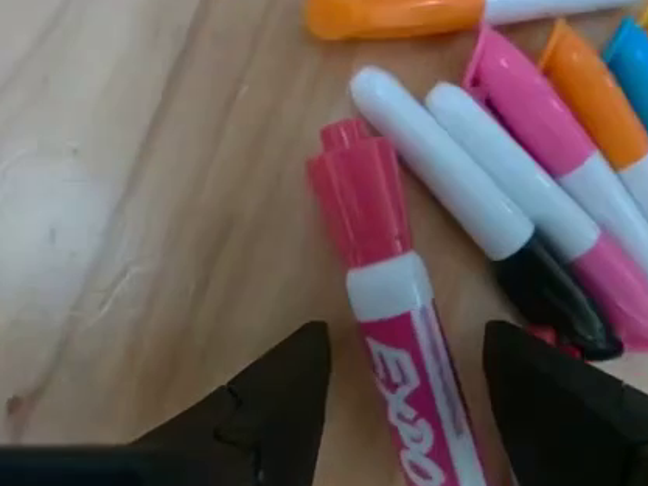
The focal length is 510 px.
For this image, determine the depth of the pink marker. In mm, please. Roughly is fine. -> About 97 mm
Could you tell me how far to the left or right the pink marker is from the fingers in mm? Roughly is fine. -> Left by 5 mm
